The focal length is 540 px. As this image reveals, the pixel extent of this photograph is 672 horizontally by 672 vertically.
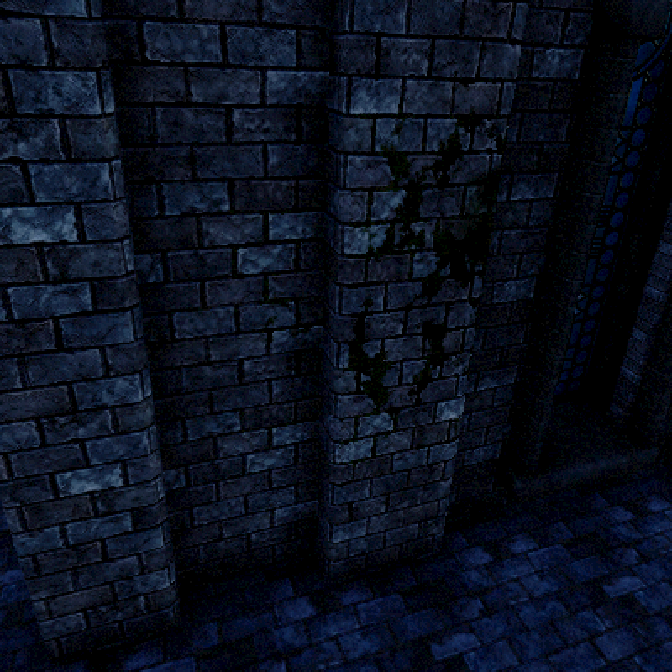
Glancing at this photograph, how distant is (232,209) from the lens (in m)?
2.94

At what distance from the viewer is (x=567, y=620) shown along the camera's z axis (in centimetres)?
404

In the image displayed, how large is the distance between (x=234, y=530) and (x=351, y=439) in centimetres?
120

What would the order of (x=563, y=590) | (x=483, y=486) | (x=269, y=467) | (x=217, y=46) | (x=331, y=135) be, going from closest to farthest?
(x=217, y=46), (x=331, y=135), (x=269, y=467), (x=563, y=590), (x=483, y=486)

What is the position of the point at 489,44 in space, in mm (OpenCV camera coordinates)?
(794, -1511, 2672)

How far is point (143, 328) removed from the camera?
2992 millimetres

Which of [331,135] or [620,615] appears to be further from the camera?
[620,615]

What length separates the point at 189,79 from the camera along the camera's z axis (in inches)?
101

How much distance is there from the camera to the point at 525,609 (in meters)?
4.11

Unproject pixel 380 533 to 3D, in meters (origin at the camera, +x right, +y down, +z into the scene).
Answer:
(0.34, 1.47, 4.16)

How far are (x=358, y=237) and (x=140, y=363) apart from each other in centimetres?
136

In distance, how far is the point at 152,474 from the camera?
10.6 feet

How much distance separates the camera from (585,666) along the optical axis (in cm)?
376

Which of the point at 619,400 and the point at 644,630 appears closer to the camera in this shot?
the point at 644,630

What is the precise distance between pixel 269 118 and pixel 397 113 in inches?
26.4

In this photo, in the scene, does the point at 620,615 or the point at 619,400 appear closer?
the point at 620,615

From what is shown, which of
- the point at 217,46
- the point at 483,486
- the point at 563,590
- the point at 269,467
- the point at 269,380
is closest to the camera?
the point at 217,46

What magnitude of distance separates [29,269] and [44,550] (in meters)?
1.74

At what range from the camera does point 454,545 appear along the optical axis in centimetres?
460

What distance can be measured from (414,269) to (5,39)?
222 cm

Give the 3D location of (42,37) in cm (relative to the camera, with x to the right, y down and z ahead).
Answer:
(-117, -119, 209)

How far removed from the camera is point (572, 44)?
312cm

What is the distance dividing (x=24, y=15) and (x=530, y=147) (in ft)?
9.16
